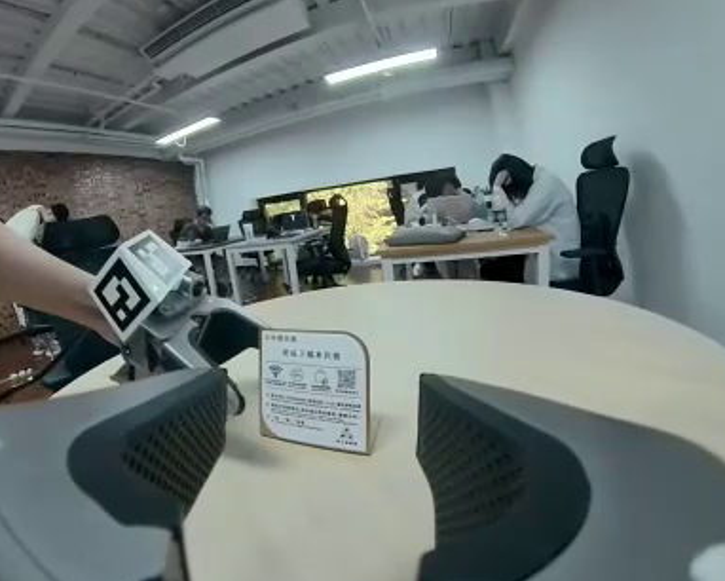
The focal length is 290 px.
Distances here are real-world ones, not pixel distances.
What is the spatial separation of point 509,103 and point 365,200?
2.42 metres

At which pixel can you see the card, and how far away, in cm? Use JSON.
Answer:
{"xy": [317, 393], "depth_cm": 27.8}

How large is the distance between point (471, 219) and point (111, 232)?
6.841 ft

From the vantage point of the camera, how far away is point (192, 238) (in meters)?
3.21

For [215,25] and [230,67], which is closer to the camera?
[215,25]

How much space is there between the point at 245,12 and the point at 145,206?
11.668 ft

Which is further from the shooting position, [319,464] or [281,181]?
[281,181]

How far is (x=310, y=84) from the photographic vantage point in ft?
11.10

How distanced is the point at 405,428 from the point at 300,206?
4.56 m

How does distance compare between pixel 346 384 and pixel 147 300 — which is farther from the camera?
pixel 346 384

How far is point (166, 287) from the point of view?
220 millimetres

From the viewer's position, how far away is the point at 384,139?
376.8 cm

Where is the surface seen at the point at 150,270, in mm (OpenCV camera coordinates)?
(-186, -11, 214)

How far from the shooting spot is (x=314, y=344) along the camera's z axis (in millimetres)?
275

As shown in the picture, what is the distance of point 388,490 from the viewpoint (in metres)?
0.22

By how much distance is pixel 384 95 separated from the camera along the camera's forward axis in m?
3.02

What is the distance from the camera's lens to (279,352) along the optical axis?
0.28m

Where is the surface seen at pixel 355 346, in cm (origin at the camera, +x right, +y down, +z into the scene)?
(-0.6, 5.1, 26.6)
